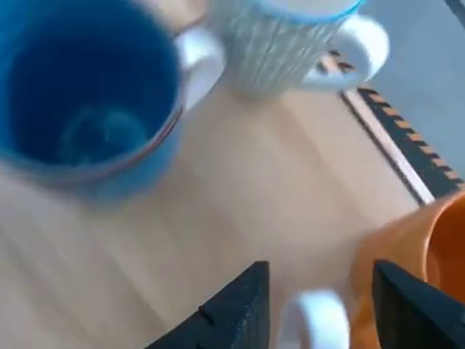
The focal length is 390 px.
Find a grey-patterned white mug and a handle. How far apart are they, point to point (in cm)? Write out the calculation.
Grey-patterned white mug: pixel (279, 30), depth ≈ 18.5 cm
Handle: pixel (200, 48), depth ≈ 18.8 cm
Difference in the image plane ≈ 3.9 cm
Depth difference = 18.8 − 18.5 = 0.3 cm
Total distance = √(difference in the image plane² + depth difference²) = √(3.9² + 0.3²) = 3.9 cm
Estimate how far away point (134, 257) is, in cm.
23.7
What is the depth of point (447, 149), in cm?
139.3
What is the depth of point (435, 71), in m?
1.45
